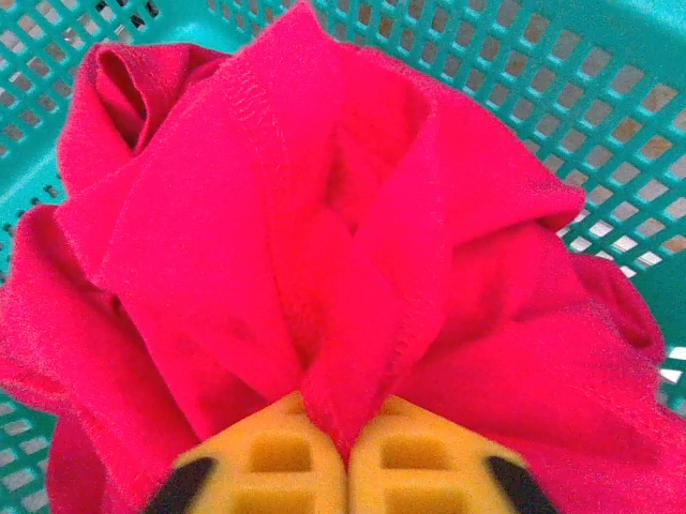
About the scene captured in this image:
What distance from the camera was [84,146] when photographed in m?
0.12

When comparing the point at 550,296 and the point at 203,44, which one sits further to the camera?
the point at 203,44

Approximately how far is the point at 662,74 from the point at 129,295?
0.15m

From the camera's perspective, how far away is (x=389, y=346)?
81mm

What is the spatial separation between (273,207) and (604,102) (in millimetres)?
112

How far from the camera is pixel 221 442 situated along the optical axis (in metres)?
0.07

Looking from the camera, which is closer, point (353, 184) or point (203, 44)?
point (353, 184)

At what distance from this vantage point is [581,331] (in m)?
0.11

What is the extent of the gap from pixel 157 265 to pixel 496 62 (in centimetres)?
12.9

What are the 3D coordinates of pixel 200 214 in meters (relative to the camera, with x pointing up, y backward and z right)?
(0.008, -0.085, -0.030)

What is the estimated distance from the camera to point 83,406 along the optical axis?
101 millimetres

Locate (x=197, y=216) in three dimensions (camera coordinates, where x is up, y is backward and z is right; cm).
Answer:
(0.7, -8.5, -3.1)

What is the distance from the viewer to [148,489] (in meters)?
0.10

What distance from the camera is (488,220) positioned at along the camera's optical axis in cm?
10.8

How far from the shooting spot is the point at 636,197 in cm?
14.9

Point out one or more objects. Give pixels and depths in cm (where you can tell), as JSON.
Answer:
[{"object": "teal basket", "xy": [600, 63]}, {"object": "inside-out t-shirt", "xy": [322, 246], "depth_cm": 9.1}]

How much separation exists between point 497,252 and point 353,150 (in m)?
0.05

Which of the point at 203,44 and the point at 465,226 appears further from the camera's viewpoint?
the point at 203,44
